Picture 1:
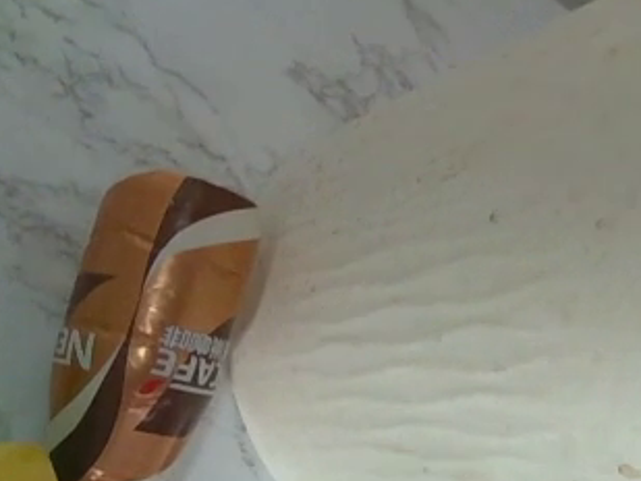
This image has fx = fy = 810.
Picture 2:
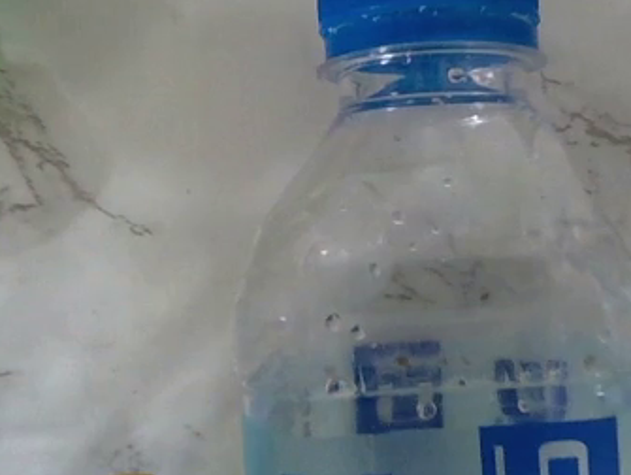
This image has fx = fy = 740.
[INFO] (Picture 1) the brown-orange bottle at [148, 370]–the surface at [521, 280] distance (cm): 13.2
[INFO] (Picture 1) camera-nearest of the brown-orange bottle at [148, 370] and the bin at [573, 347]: bin
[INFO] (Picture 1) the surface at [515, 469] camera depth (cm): 24.2
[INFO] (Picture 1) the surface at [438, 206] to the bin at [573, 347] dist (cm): 7.1
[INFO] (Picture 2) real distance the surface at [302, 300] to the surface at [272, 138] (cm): 5.4
